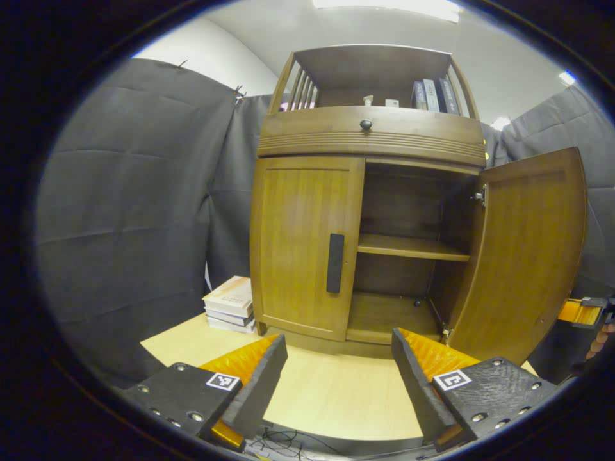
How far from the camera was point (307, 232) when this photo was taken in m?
0.494

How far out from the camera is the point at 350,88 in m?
0.751

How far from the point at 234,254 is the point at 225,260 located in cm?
7.2

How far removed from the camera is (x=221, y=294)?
2.273 ft

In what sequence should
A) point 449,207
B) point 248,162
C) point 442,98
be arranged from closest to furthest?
1. point 442,98
2. point 449,207
3. point 248,162

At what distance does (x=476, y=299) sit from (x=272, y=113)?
2.475ft

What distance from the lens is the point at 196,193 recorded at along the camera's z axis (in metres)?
1.028

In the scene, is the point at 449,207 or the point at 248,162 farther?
the point at 248,162

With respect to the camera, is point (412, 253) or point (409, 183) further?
point (409, 183)

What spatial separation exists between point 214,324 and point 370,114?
90.7 centimetres

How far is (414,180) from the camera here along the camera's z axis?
2.252ft

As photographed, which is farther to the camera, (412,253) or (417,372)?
(412,253)

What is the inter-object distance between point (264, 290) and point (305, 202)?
0.308m

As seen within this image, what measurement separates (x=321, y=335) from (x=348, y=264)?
0.268 meters

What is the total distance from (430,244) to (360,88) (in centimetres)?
86.6

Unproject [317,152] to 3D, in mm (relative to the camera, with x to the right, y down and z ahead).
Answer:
(19, -214, 463)

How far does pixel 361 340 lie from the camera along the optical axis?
491 millimetres

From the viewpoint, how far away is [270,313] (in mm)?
570

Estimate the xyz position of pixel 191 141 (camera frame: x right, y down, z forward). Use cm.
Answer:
(-68.4, -57.1, 93.0)

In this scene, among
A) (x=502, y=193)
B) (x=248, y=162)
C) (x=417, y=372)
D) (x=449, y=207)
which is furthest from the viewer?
(x=248, y=162)

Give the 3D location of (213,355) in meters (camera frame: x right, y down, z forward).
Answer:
(-0.309, 0.425, 0.469)

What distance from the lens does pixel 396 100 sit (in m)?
0.565

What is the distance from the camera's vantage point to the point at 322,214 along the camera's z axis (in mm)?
477
